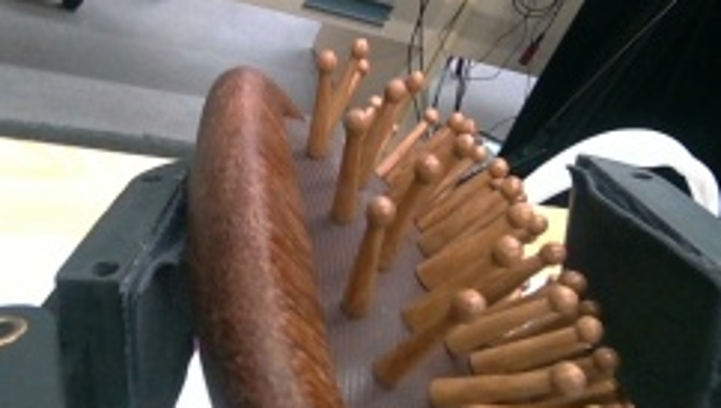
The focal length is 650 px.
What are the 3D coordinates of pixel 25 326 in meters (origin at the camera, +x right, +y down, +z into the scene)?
(-0.033, 0.012, 0.063)

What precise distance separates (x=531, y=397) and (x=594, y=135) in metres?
1.42

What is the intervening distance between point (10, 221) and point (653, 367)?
0.27 m

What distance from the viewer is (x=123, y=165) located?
1.124 ft

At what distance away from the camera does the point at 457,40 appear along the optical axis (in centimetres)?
159.2

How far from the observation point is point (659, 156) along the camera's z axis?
0.17 m

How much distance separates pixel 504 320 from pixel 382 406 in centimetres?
1.6

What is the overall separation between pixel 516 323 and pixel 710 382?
2.3cm

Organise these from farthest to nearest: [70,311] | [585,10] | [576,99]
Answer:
1. [576,99]
2. [585,10]
3. [70,311]

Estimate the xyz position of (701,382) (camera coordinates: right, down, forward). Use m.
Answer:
(0.037, 0.019, 0.073)

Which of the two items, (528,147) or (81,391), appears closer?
(81,391)

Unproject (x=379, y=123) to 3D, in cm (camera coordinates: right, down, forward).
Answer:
(0.2, -0.9, 7.5)

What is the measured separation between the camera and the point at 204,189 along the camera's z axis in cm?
6.4

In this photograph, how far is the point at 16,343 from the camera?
0.198ft

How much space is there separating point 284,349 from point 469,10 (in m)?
1.58

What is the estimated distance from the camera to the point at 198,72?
166.4cm

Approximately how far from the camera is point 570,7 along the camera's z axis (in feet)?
5.36

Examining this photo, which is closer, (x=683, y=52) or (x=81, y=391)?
(x=81, y=391)

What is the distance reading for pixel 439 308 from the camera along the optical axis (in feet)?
0.22

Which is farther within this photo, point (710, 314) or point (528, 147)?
point (528, 147)

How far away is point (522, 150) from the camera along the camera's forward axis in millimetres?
1461

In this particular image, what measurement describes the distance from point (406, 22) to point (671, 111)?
2.002 feet

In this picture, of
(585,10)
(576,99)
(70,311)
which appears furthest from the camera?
(576,99)
